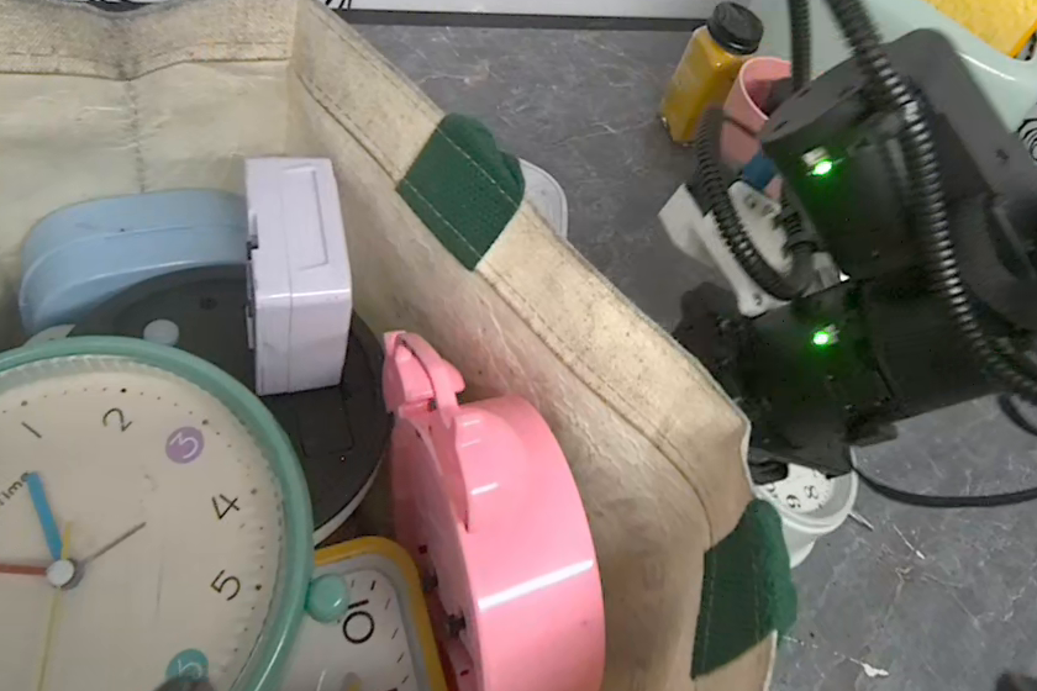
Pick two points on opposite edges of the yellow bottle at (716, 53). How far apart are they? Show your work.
Real size ~ 11.0 cm
Edge pixels: (667, 128), (746, 8)
Size in pixels = sqrt((746 - 667)**2 + (128 - 8)**2) = 144 px
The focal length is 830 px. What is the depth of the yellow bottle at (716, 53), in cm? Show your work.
Depth = focal length * real size / size in pixels = 830 * 11.0 / 144 = 63.4 cm
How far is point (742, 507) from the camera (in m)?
0.249
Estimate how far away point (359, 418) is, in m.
0.307
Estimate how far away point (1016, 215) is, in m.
0.279
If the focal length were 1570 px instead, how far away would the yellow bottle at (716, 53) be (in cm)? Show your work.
Depth = focal length * real size / size in pixels = 1570 * 11.0 / 144 = 119.9 cm
